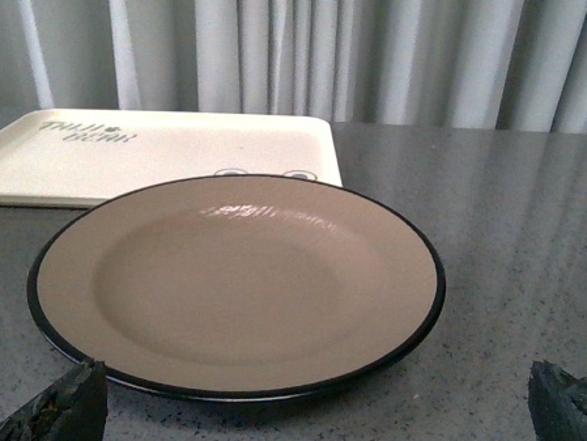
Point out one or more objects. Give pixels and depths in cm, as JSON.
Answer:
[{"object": "tray", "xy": [140, 155], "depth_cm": 57.7}, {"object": "grey speckled table", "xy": [524, 266], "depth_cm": 39.4}]

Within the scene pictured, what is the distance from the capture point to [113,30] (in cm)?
67.2

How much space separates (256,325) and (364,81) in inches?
20.02

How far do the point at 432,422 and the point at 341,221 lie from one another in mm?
147

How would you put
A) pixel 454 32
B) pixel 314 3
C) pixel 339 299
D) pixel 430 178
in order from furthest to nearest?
pixel 454 32 > pixel 314 3 > pixel 430 178 > pixel 339 299

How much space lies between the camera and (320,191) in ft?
1.24

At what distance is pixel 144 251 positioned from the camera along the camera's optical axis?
32.8 cm

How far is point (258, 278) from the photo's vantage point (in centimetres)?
32.9

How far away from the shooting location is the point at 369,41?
69.8 cm

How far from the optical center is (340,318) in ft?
0.94

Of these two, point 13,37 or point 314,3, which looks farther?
point 13,37

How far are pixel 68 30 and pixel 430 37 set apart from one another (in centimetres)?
47.5

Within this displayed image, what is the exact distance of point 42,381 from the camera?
261 millimetres

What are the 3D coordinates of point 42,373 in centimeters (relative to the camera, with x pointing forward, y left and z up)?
(26.6, 13.5, -8.2)

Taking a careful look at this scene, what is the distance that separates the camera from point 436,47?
0.70m

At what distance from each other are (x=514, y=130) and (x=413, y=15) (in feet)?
0.68

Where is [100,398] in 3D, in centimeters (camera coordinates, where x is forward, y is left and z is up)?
(9.2, 3.6, -3.3)

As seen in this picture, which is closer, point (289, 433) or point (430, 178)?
point (289, 433)
